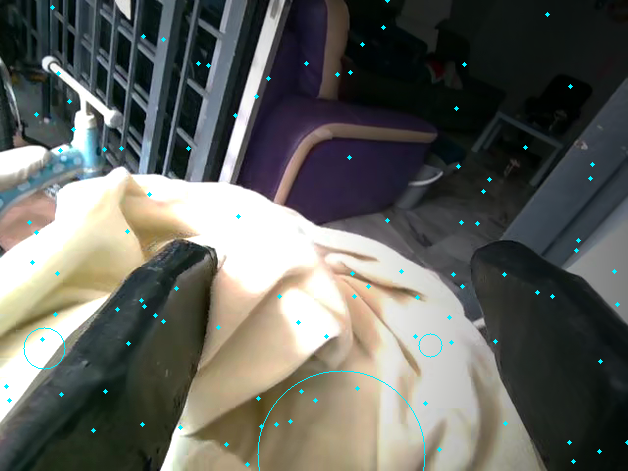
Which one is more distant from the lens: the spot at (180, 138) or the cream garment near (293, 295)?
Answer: the spot at (180, 138)
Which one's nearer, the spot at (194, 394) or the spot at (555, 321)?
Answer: the spot at (555, 321)
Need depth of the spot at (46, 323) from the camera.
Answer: 89 millimetres
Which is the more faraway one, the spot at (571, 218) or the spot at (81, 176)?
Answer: the spot at (81, 176)
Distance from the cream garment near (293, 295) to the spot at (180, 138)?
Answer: 1056 millimetres
